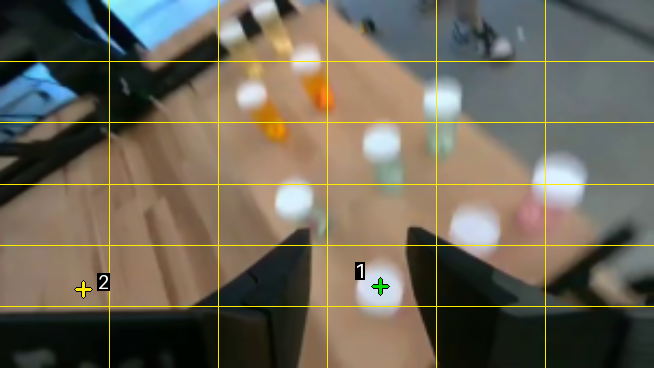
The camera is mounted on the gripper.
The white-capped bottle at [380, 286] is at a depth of 18.7 cm.
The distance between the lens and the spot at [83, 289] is 49.7 cm.
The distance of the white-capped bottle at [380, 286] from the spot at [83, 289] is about 52.3 cm.
